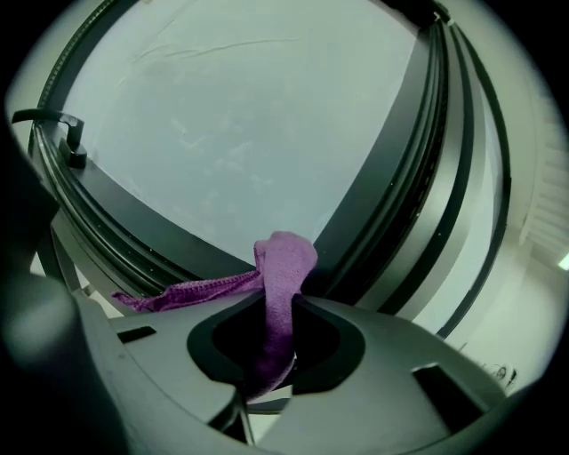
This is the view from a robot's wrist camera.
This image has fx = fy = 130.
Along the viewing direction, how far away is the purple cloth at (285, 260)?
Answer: 0.103 m
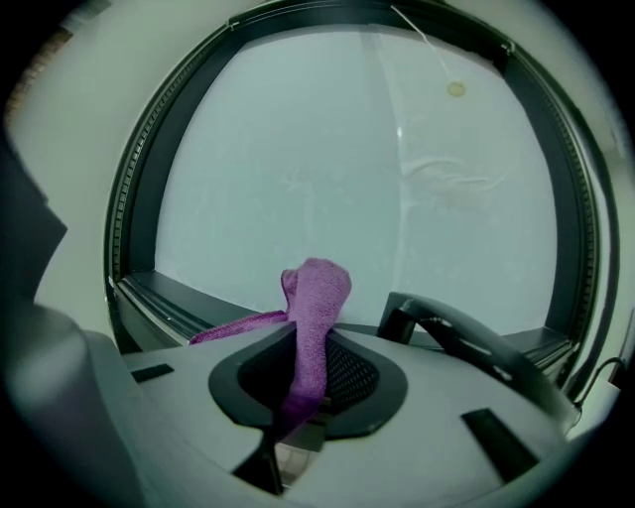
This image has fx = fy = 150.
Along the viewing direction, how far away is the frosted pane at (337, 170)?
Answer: 0.150 m
